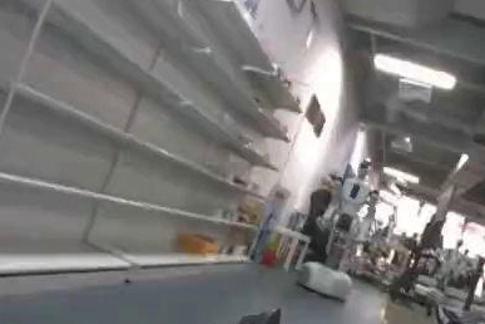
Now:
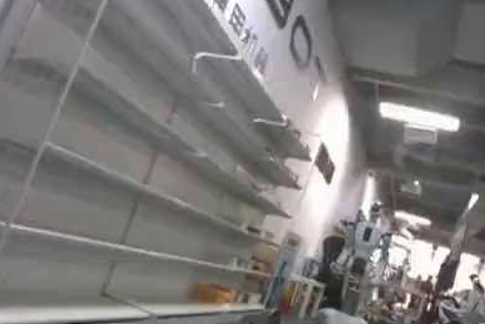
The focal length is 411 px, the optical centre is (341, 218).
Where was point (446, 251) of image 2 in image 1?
[433, 210]
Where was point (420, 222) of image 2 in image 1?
[408, 179]
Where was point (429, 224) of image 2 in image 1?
[417, 181]
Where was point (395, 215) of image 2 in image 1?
[384, 170]
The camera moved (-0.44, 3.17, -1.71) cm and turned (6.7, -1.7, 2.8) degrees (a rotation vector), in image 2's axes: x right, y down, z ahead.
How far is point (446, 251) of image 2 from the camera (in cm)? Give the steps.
Same point in image 1: (433, 210)
Lens distortion: small
Without the rotation = (433, 210) rotated by (-6.7, 1.7, -2.8) degrees = (447, 253)
Disparity in y = 253 - 251 = 2 px, too small to triangulate
Depth by eye ~ 540.9 cm
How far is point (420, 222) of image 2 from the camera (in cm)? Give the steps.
Same point in image 1: (408, 179)
Lens distortion: small
Without the rotation = (408, 179) rotated by (-6.7, 1.7, -2.8) degrees = (419, 224)
Disparity in y = 224 - 222 = 2 px, too small to triangulate
Depth by eye ~ 566.3 cm
